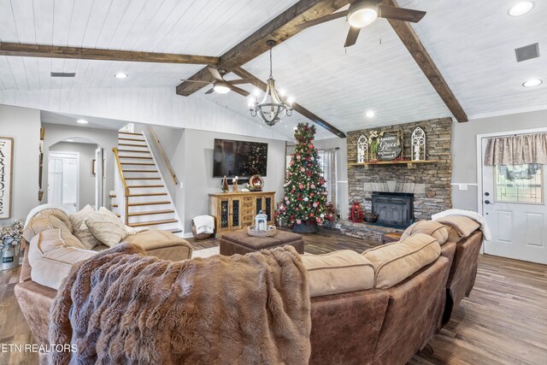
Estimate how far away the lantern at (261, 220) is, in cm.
376.8
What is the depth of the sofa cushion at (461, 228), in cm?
227.0
